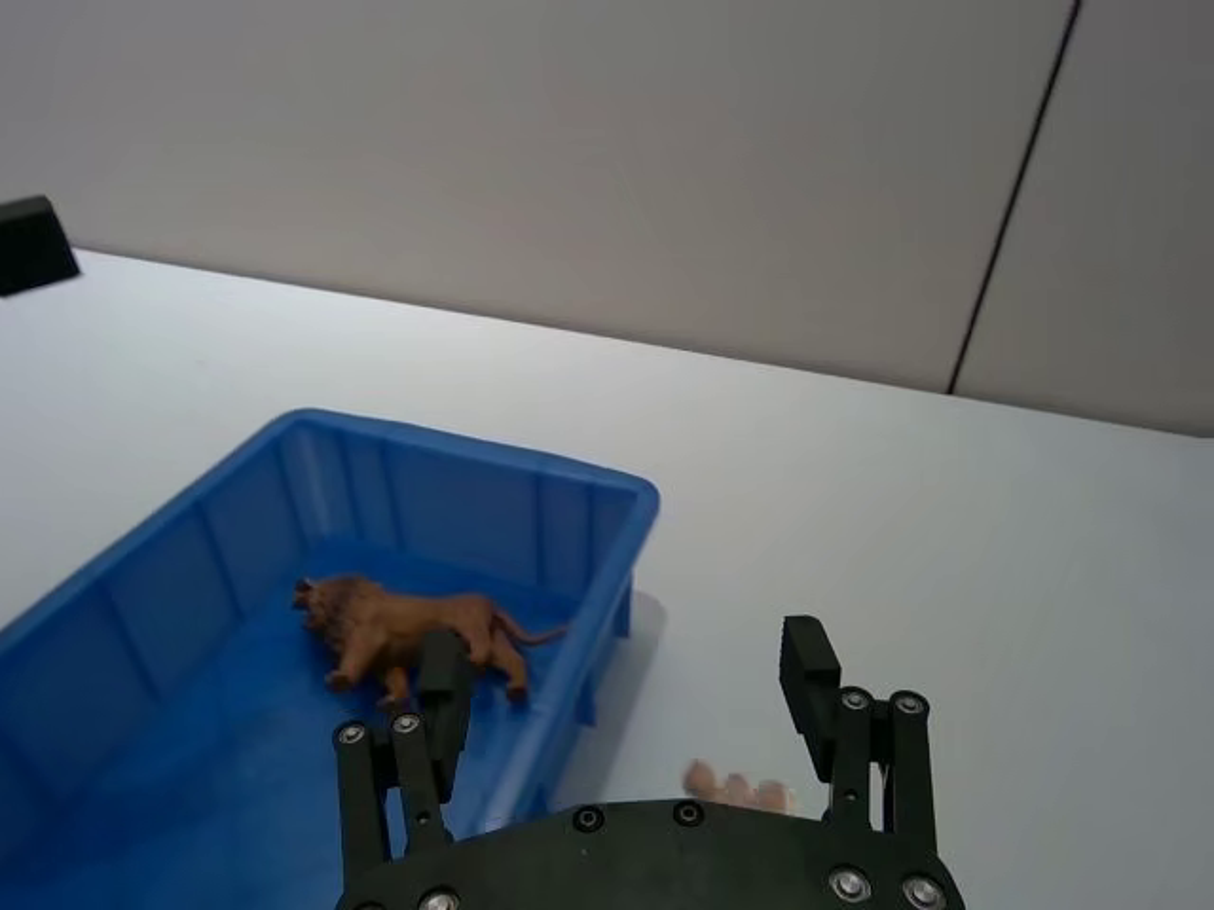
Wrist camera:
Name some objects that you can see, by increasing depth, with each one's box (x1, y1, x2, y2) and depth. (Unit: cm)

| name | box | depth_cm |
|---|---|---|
| blue plastic bin | [0, 411, 658, 910] | 29.3 |
| brown lion figurine | [292, 574, 565, 709] | 29.5 |

